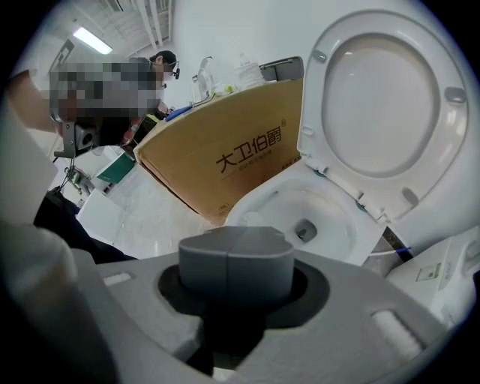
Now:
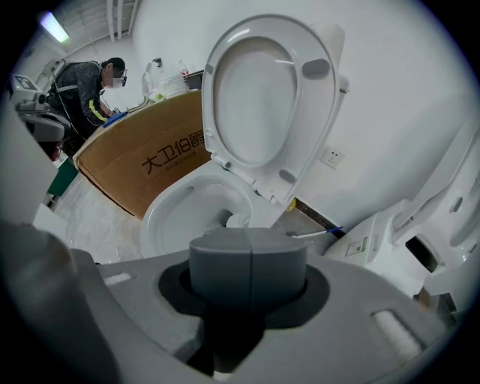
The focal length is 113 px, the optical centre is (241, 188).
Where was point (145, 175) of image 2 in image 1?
[218, 173]
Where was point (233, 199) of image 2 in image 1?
[321, 209]
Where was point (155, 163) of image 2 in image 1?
[230, 161]
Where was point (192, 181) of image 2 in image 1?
[279, 185]
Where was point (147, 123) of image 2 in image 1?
[226, 116]
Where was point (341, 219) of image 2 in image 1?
[413, 240]
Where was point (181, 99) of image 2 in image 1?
[262, 90]
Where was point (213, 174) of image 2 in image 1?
[305, 179]
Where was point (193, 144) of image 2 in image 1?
[270, 142]
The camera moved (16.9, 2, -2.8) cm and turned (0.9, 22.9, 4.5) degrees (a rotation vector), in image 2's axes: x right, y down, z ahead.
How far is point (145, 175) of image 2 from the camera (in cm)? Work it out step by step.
In image 1: (218, 173)
Lens distortion: too large to triangulate
Depth by eye ~ 45.2 cm
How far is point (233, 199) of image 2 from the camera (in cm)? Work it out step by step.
In image 1: (321, 209)
Lens distortion: too large to triangulate
Depth by eye ~ 47.4 cm
